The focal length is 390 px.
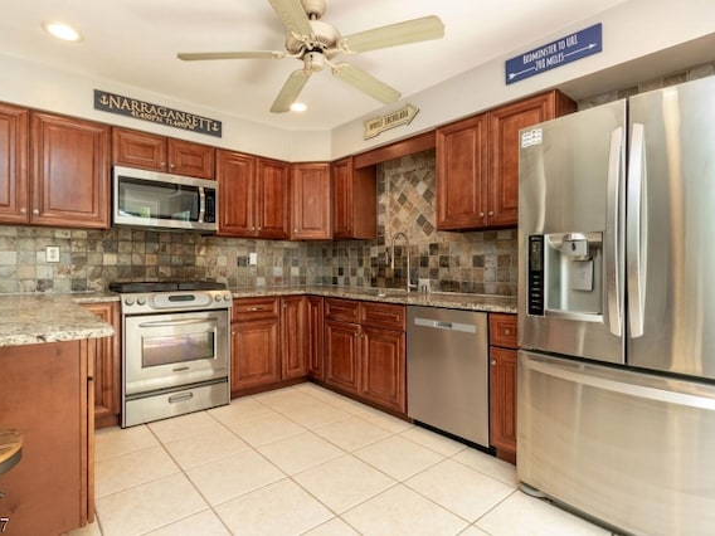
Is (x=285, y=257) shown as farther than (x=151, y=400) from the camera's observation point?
Yes

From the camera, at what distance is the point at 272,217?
12.7 ft

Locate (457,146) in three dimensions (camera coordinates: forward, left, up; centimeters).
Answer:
(287, -72, 88)

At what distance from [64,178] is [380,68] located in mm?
2399

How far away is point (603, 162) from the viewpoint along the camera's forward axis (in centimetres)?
172

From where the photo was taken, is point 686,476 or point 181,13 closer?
point 686,476

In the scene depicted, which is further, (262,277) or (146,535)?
(262,277)

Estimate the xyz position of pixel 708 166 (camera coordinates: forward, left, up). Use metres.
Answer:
(1.47, -1.26, 0.37)

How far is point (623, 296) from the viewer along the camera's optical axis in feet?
5.39

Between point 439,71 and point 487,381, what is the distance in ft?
6.98

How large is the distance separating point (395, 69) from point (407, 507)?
8.80 ft

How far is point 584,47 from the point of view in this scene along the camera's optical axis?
7.22 ft

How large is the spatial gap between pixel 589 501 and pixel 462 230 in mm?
1866

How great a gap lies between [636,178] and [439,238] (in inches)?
73.2

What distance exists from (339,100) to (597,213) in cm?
227

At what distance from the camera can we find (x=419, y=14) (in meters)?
2.17

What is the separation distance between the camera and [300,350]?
12.1 ft

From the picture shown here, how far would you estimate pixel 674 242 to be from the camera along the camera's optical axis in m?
1.53

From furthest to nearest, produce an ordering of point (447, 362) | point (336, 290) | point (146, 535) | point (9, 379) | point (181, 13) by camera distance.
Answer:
1. point (336, 290)
2. point (447, 362)
3. point (181, 13)
4. point (146, 535)
5. point (9, 379)

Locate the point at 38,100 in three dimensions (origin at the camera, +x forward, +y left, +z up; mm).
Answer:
(2630, 2217, 1167)

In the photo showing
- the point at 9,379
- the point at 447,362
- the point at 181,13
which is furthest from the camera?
the point at 447,362

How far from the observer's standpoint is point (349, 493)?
6.43 feet

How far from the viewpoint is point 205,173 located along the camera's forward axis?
3406 millimetres
